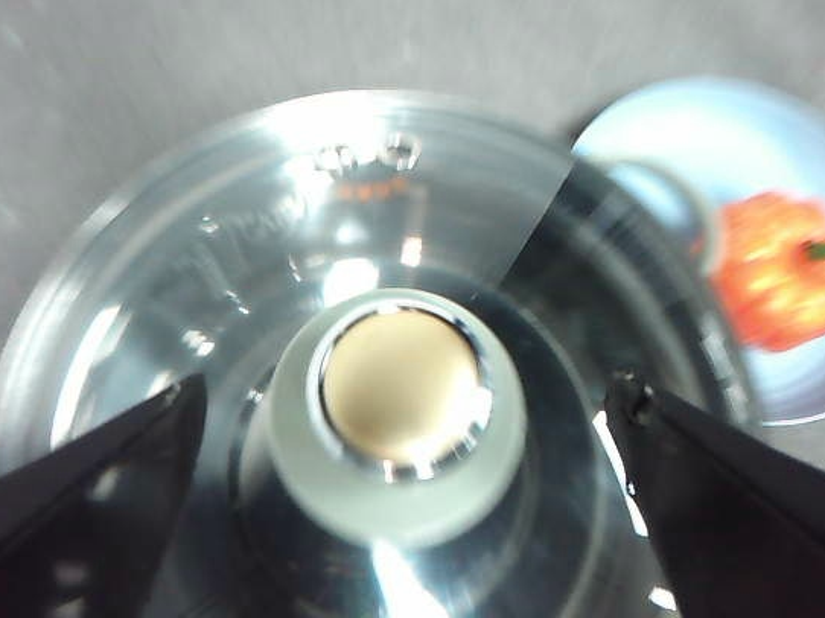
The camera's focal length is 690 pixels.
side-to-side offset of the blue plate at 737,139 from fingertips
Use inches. 8.1 inches to the right, roughly.
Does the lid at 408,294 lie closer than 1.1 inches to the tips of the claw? No.
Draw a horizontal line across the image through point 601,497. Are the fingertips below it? No.
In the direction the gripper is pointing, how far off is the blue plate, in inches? Still 13.1 inches.
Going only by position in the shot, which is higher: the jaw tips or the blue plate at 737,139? In the shot, the blue plate at 737,139 appears higher than the jaw tips.
